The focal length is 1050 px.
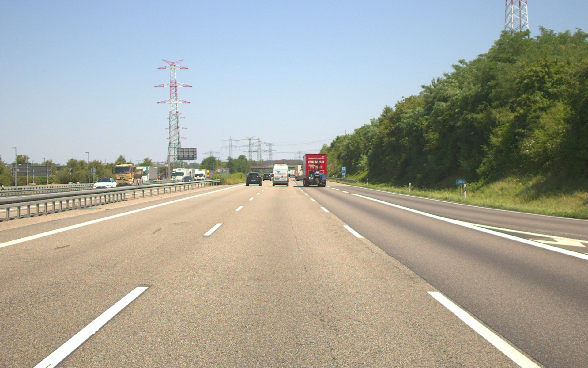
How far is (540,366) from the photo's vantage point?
28.1 feet

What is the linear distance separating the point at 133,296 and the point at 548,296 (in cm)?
530

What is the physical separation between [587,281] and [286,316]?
6211 mm

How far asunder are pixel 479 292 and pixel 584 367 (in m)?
5.54

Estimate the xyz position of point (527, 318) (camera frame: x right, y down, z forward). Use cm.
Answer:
(256, 149, 1143)

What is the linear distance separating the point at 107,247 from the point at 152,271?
500 cm

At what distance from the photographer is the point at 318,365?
851 centimetres

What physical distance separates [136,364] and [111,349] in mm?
772

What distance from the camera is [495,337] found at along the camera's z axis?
1009 cm

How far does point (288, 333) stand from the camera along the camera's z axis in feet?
33.4

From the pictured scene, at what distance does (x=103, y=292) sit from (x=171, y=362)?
4980 mm

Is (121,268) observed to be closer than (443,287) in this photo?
No

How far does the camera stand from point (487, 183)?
74934 mm

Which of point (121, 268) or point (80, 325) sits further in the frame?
point (121, 268)

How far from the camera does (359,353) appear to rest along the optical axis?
29.7 feet

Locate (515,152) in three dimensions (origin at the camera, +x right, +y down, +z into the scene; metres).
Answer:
(14.88, -1.83, 69.99)

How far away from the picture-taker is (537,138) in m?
66.3

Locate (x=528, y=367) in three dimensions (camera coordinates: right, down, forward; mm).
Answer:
(1925, 1514, 8536)

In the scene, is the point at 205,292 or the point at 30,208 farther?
the point at 30,208

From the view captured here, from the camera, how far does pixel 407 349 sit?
30.4ft

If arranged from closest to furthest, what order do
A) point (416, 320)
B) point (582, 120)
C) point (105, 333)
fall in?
point (105, 333) < point (416, 320) < point (582, 120)

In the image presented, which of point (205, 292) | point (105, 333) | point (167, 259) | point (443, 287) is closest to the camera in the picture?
point (105, 333)

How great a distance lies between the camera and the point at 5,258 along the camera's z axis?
60.6 ft
